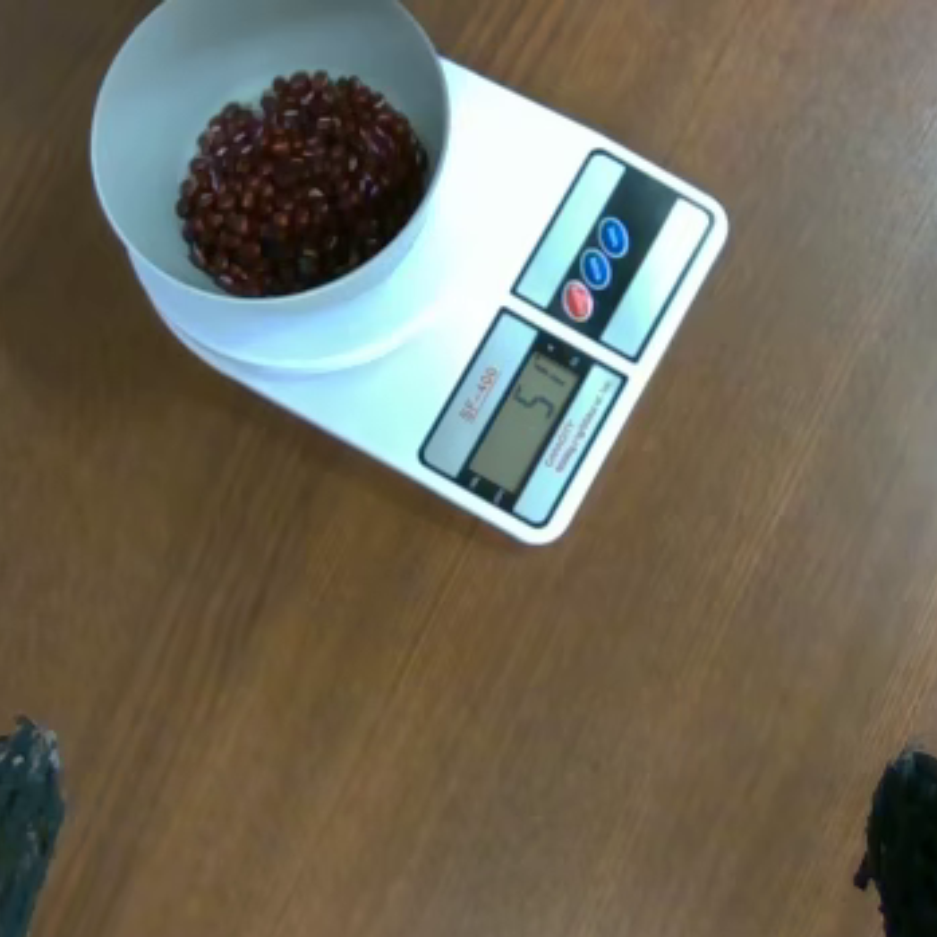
Tell me if the tool tip is pointed at the white scale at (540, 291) with no more than 13 mm of miss. Answer yes or no.
Answer:
No.
I want to know the distance between the gripper fingertips and the bowl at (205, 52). Measure in mm.
Answer:
304 mm.
In the direction the gripper is pointing, how far off is the white scale, in mm?
Answer:
264 mm.
